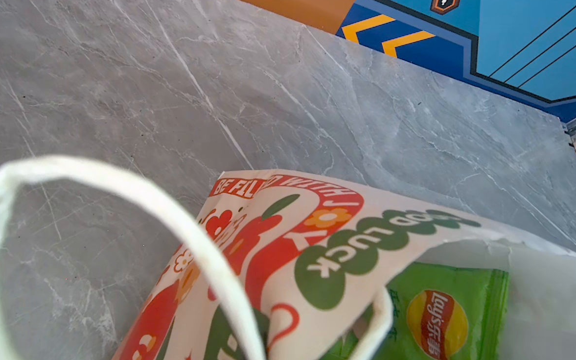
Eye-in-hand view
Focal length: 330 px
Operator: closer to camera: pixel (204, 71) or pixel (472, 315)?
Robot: pixel (472, 315)
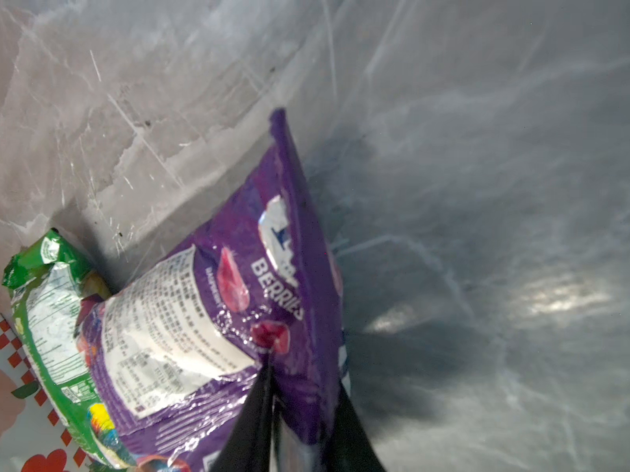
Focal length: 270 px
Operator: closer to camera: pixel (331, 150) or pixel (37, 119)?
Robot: pixel (331, 150)
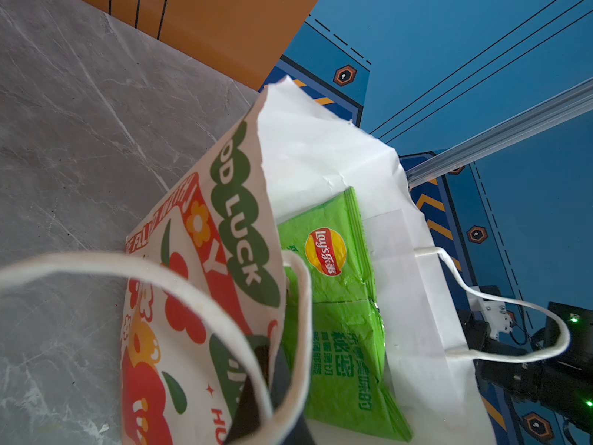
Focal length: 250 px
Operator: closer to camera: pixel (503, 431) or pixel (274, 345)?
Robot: pixel (274, 345)
